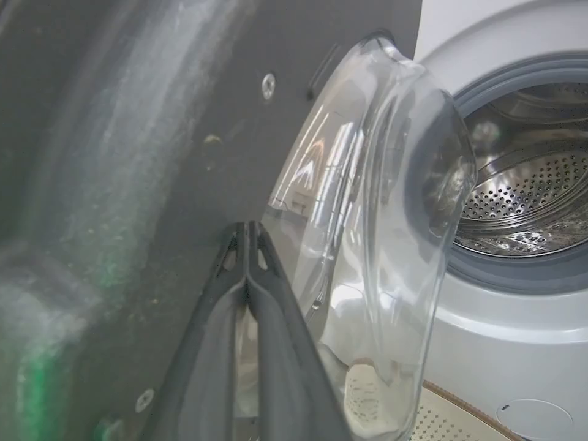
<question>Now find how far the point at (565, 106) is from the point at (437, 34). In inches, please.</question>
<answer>~16.3 in.</answer>
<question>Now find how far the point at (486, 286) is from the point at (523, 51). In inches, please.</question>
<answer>~13.6 in.</answer>
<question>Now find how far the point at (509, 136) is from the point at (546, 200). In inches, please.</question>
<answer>~6.2 in.</answer>
